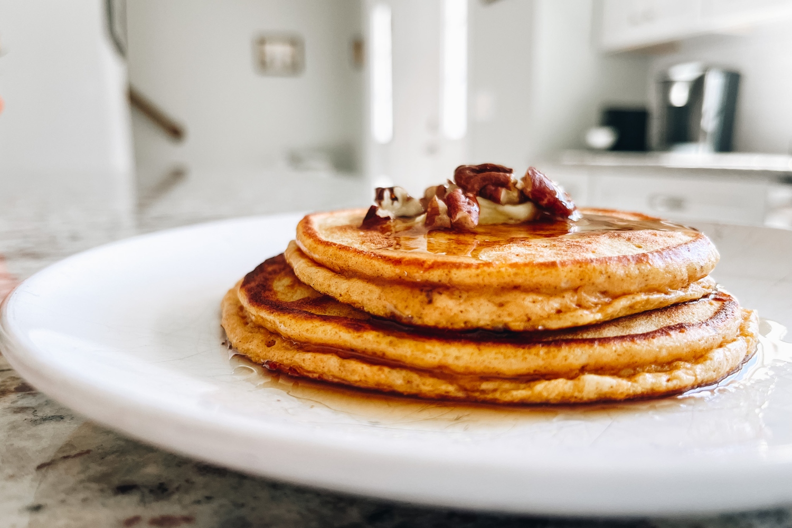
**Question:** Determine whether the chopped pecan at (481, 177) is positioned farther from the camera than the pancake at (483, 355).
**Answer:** yes

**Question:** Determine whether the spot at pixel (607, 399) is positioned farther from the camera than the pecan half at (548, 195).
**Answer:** no

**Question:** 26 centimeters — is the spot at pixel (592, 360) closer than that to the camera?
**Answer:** yes

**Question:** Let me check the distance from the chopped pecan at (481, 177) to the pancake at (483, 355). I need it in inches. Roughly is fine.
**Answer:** about 3 inches

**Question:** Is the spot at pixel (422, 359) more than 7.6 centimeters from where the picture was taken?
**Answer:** yes

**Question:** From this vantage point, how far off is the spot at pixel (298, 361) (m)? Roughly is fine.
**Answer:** about 0.17 meters

